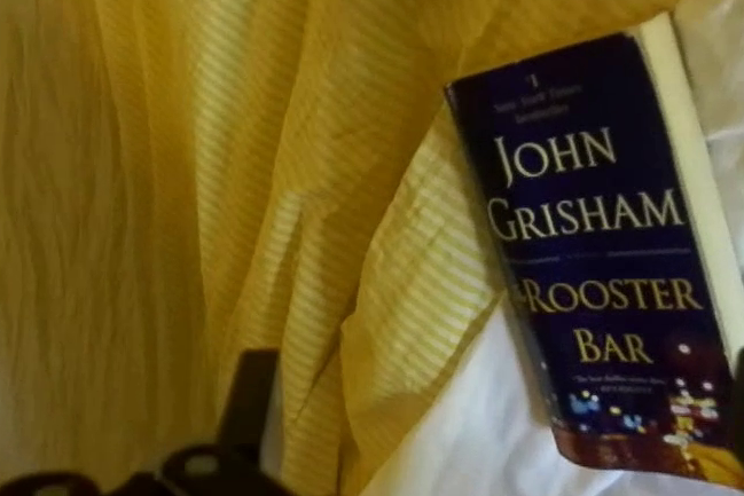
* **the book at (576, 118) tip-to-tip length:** 18.9 cm.
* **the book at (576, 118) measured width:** 9.8 cm.
